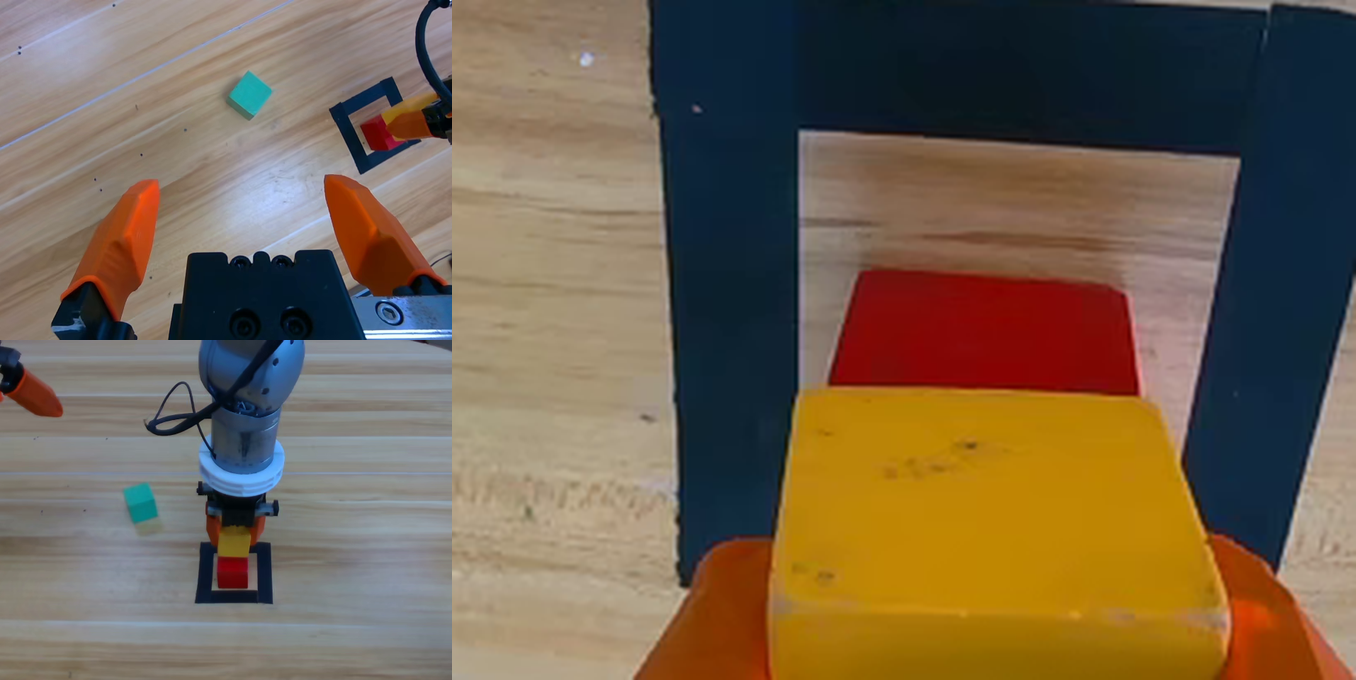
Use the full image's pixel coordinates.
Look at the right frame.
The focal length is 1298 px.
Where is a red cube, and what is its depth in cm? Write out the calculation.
Location: (987, 335)
Endpoints: (841, 325), (1132, 337)
Size in the image = sqrt((1132 - 841)**2 + (337 - 325)**2) = 291 px
True size ~ 4.1 cm
Distance from the camera = focal length * true size / size in the image = 1298 * 4.1 / 291 = 18.3 cm
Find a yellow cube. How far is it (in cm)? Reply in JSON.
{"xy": [991, 586], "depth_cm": 11.5}
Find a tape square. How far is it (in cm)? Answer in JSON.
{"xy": [730, 285], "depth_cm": 19.6}
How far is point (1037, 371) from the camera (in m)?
0.18
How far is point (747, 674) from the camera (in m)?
0.12
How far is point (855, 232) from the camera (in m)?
0.19
